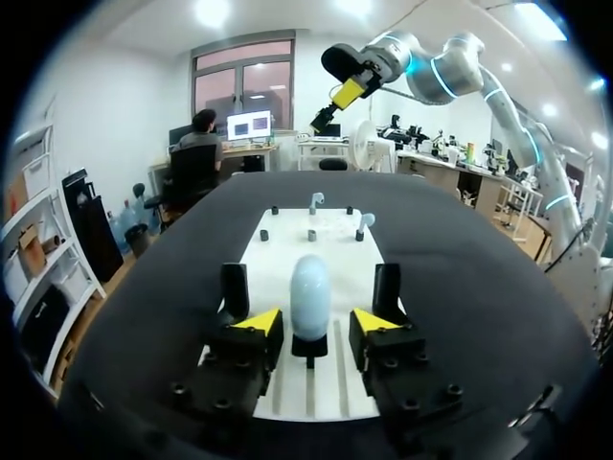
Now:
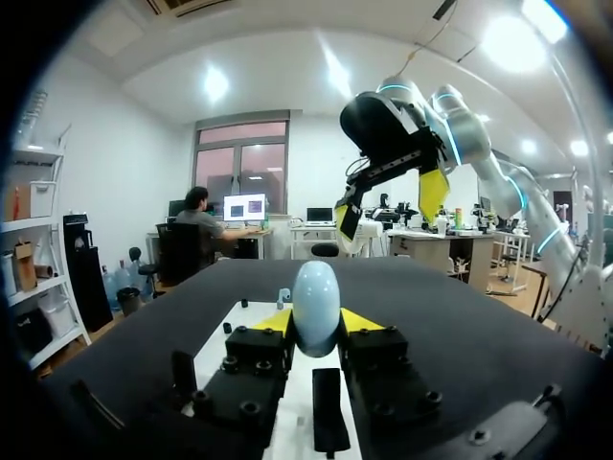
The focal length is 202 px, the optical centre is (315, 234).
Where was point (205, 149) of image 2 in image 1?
[203, 74]
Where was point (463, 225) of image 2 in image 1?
[473, 161]
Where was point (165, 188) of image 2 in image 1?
[162, 119]
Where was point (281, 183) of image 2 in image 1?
[285, 100]
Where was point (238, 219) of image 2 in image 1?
[242, 137]
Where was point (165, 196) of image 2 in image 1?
[164, 128]
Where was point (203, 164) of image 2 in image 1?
[202, 89]
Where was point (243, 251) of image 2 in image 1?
[250, 168]
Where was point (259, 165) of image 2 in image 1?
[261, 84]
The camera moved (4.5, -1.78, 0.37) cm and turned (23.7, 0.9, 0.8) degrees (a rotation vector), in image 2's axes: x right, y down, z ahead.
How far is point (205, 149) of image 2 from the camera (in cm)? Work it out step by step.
Match in image 1: (203, 74)
Lens distortion: too large to triangulate
Depth ≈ 280.9 cm
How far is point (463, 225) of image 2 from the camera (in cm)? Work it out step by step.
Match in image 1: (473, 161)
Lens distortion: too large to triangulate
Depth ≈ 151.4 cm
